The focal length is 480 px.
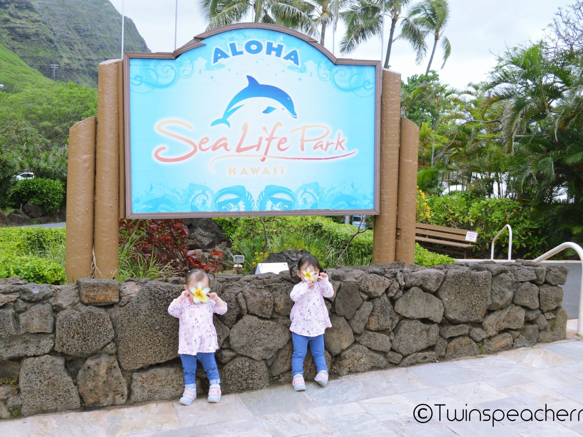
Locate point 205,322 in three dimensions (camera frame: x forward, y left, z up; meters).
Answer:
(3.61, 0.65, -0.78)

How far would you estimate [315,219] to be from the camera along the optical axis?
8184mm

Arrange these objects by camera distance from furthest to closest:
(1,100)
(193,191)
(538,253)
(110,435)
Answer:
1. (1,100)
2. (538,253)
3. (193,191)
4. (110,435)

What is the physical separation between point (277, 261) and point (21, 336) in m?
3.03

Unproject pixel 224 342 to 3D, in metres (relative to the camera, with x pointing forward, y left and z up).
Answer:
(3.90, 0.54, -1.00)

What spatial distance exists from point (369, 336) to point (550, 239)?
905cm

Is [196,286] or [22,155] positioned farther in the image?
[22,155]

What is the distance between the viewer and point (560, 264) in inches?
367

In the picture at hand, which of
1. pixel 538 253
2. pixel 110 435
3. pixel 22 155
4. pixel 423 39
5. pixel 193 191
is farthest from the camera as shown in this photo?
pixel 423 39

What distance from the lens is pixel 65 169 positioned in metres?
22.5

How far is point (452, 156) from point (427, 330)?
15.0 meters

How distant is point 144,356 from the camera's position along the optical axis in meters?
3.67

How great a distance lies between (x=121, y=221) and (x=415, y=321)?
11.3 ft

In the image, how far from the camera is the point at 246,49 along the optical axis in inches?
181

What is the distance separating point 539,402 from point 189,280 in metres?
2.83

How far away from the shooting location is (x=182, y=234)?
228 inches

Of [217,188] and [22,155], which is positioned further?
[22,155]

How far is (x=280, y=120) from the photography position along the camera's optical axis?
4.73 meters

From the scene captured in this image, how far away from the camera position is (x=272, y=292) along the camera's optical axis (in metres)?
4.03

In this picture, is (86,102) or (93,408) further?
(86,102)

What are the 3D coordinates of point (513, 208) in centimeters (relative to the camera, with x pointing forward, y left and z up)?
(1222, -554, 24)

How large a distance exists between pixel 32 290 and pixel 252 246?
152 inches

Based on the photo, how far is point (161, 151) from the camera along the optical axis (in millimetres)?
4433
